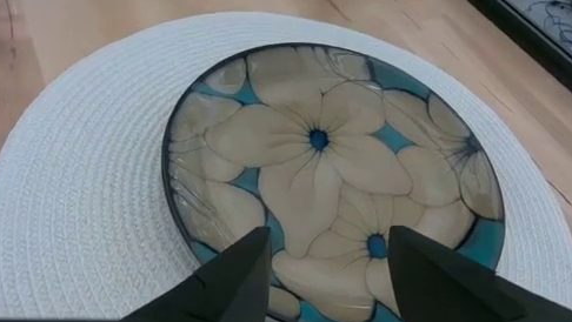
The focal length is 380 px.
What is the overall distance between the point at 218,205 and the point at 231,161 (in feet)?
0.106

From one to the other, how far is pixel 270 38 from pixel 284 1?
0.221 ft

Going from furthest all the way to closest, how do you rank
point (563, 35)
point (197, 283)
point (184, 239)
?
point (563, 35) > point (184, 239) > point (197, 283)

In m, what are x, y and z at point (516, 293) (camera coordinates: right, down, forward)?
(0.040, 0.023, 0.065)

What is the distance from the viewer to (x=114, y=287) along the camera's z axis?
0.624 feet

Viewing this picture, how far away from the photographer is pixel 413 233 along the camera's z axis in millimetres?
97

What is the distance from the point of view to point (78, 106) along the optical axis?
25.5 centimetres

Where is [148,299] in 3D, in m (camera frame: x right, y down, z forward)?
(-0.069, 0.070, 0.190)

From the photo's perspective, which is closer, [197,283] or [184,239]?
[197,283]

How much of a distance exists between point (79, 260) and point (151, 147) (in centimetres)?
8.0

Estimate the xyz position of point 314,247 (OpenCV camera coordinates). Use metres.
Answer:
(0.017, 0.050, 0.215)

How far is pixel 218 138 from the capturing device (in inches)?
9.70

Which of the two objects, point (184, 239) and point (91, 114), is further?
point (91, 114)

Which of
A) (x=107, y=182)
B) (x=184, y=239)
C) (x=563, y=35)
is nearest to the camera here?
(x=184, y=239)

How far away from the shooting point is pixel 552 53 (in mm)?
397

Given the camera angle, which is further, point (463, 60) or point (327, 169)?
point (463, 60)

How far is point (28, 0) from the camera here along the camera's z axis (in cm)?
31.0

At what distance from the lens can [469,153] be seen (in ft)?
0.868

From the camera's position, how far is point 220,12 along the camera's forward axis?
344 mm

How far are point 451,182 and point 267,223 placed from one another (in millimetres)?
130

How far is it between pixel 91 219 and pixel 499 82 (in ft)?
1.215

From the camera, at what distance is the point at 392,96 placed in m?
0.293

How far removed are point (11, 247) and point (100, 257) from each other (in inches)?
1.74
